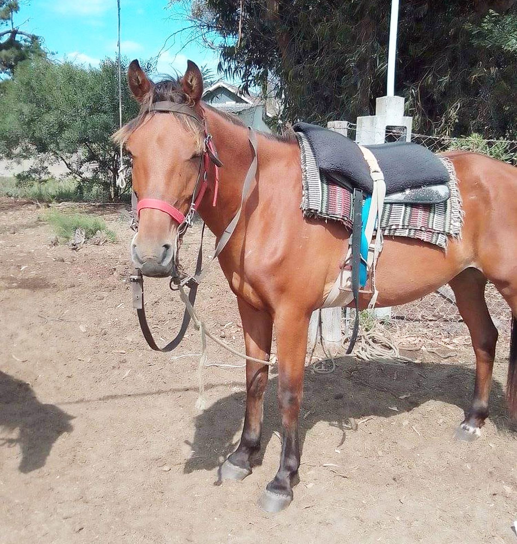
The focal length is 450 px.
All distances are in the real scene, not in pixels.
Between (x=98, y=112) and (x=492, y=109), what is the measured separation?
8.25 meters

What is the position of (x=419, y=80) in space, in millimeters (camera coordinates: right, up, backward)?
(2358, 2791, -6531)

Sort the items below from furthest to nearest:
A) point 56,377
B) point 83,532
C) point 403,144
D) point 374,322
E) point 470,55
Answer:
point 470,55
point 374,322
point 56,377
point 403,144
point 83,532

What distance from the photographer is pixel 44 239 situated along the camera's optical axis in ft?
24.0

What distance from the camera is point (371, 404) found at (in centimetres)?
317

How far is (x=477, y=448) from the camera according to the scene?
2.71 meters

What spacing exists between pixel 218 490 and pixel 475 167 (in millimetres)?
2270

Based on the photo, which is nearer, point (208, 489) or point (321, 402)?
point (208, 489)

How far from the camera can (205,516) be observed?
2184 millimetres

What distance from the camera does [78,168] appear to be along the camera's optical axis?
11234 millimetres

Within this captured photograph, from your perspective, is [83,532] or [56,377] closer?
[83,532]

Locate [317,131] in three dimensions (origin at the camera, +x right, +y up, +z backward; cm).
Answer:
(30, 71, -227)

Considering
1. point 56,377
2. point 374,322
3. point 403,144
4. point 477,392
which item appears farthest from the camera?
point 374,322

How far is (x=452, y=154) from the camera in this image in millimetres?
2658

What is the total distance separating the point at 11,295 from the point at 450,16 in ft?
21.9

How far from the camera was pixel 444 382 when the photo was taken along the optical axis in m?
3.47

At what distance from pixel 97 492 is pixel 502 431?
8.10 ft

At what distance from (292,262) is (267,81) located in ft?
25.2

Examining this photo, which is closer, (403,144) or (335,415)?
(403,144)

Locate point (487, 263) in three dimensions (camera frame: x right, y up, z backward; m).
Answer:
(1.28, 0.05, -2.50)

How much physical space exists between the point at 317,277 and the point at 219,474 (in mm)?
1264

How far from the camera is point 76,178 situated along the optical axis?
11.6m

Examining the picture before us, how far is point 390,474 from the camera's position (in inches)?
98.0
